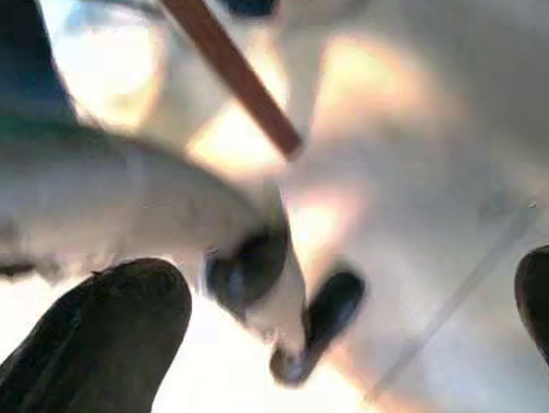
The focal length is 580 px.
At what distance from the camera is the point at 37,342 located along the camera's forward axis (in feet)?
0.238

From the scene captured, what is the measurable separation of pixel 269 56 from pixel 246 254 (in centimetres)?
62.2

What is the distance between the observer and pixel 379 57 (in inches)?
35.78

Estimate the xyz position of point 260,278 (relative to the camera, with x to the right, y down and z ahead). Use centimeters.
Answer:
(-1.1, 5.9, 48.0)

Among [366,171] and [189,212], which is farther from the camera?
[366,171]

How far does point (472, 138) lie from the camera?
32.30 inches

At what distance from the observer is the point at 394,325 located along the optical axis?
0.731 metres

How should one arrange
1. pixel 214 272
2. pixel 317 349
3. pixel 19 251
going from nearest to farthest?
pixel 19 251, pixel 214 272, pixel 317 349

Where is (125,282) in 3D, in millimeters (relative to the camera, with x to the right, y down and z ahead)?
(-23, 12, 89)

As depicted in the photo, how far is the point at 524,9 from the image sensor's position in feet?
2.776

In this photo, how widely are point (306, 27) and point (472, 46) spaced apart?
0.290m

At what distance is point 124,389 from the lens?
7.9 cm

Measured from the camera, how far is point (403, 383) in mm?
686

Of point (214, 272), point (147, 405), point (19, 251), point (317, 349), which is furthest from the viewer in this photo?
point (317, 349)

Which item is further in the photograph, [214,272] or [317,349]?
[317,349]

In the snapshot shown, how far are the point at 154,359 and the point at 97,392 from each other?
0.019m

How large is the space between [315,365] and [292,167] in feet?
1.055

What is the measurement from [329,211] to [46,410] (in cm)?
79.6

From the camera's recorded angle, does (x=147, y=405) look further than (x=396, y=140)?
No

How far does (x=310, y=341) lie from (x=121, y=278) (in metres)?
0.648

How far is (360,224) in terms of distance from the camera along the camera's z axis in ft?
2.717

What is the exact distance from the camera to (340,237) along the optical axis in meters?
0.830

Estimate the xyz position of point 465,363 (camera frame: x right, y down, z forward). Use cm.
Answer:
(22.8, 18.7, 66.8)
